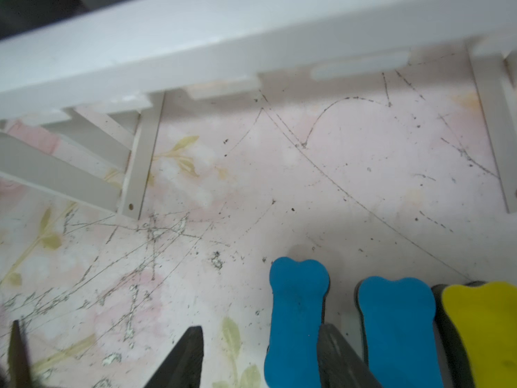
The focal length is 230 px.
Input: What lateral correction lines the TCP up with the yellow-topped eraser at (495, 343) (cm)? No need to be exact.
Output: 12 cm to the right
Input: Q: lateral offset of the blue-topped eraser at (296, 325) from the end effector's fingertips. I need it in cm. No need to be exact.
Output: 2 cm to the right
Input: Along the line the hand is pointing, how far ahead of the fingertips does the blue-topped eraser at (296, 325) lie (cm)? No need to be exact.
Output: About 3 cm
Input: What up/down adjustment of the end effector, in its own frame, centers it on the yellow-topped eraser at (495, 343) (cm)? No need to be exact.
Output: 2 cm down
